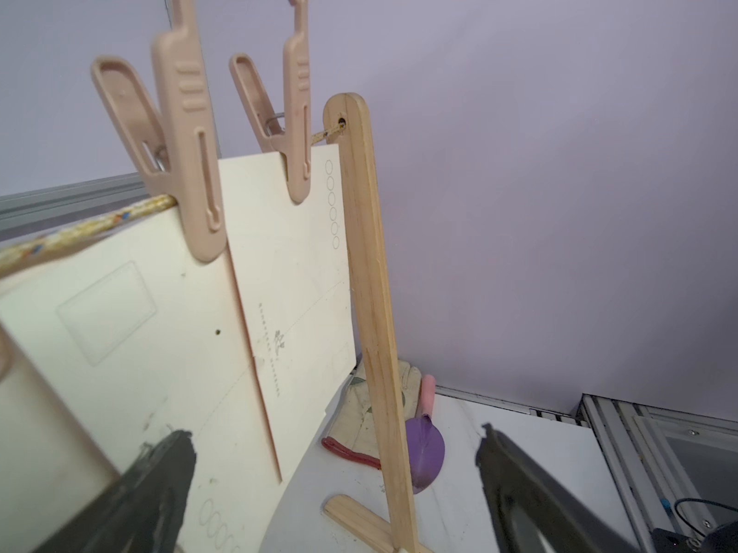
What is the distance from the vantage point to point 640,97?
1.372 feet

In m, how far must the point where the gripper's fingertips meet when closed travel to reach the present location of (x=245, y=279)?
0.07

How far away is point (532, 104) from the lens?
0.45 metres

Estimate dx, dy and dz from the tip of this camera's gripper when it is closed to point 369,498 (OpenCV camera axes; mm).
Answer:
(8, 239, 341)

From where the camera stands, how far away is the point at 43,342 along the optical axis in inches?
2.51

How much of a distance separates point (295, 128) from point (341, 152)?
2.16 inches

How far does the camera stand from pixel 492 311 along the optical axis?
0.58 metres

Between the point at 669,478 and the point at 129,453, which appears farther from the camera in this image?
the point at 669,478

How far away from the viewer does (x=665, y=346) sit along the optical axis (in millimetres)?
535

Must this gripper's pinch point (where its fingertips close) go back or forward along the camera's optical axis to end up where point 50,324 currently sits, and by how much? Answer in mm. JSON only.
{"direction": "back", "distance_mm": 30}

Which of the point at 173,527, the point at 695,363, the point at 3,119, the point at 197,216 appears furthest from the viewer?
the point at 695,363

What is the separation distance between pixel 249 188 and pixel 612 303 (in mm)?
592

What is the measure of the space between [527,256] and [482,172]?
0.490 feet

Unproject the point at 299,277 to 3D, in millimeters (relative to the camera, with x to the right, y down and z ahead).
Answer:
(-39, 0, 170)

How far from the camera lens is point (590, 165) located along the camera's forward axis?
45.8cm

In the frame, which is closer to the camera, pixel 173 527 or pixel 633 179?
pixel 173 527

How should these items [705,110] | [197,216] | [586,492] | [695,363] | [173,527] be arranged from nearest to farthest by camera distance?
[173,527]
[197,216]
[705,110]
[586,492]
[695,363]

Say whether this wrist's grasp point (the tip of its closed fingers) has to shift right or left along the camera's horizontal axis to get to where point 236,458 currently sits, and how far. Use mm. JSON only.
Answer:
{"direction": "left", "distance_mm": 48}

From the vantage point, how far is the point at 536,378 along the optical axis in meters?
0.61

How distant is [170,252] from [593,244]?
567 mm

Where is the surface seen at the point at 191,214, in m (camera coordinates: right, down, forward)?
(-0.059, -0.019, 0.098)

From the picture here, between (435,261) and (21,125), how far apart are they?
59.2cm

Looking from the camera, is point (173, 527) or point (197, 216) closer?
point (173, 527)

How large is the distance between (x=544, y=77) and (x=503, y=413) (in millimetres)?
489

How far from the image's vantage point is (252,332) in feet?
0.45

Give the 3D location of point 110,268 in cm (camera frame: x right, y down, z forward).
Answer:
(-7.0, -0.2, 7.7)

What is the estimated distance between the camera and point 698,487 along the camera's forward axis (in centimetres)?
47.0
